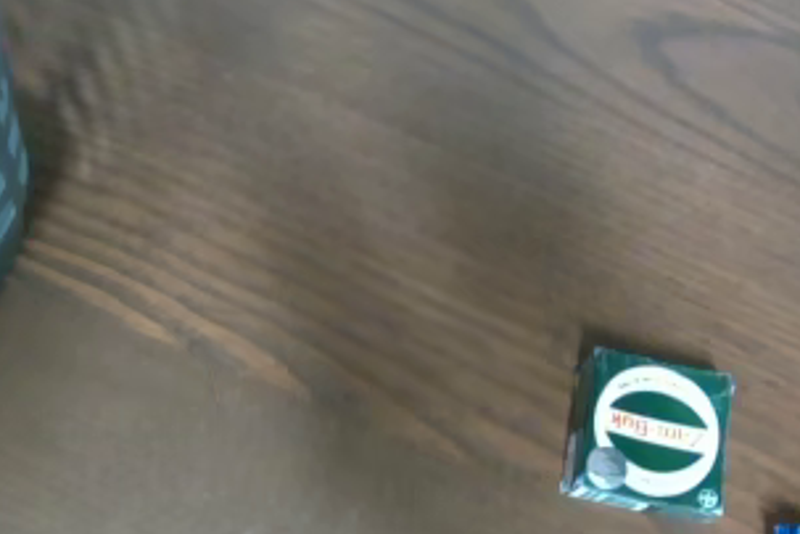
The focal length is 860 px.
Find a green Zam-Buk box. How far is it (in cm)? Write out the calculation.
Location: (650, 405)
Edge pixels: (572, 422), (724, 444)
Size in pixels = √((724 - 572)² + (444 - 422)²) = 154 px
Actual size ≈ 6.5 cm
Depth = focal length · actual size / size in pixels = 860 · 6.5 / 154 = 36.3 cm
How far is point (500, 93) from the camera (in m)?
0.435
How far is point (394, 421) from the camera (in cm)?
38.0
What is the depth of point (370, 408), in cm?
38.0
